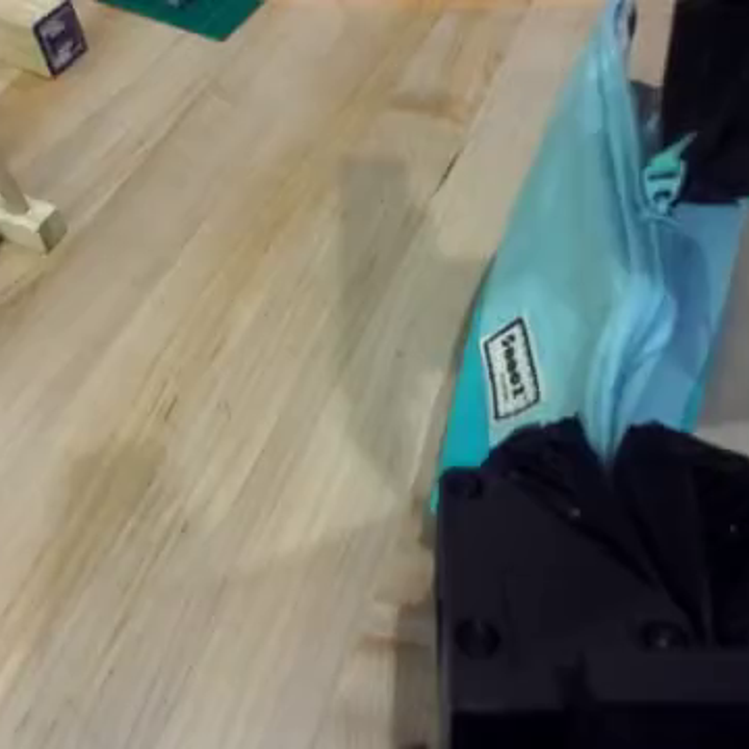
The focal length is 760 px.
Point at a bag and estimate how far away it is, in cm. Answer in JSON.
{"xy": [604, 292], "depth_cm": 20.9}
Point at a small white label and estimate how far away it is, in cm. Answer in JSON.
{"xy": [506, 346], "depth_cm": 23.3}
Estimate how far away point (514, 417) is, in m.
0.224
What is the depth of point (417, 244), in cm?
34.0
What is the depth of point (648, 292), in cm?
20.4
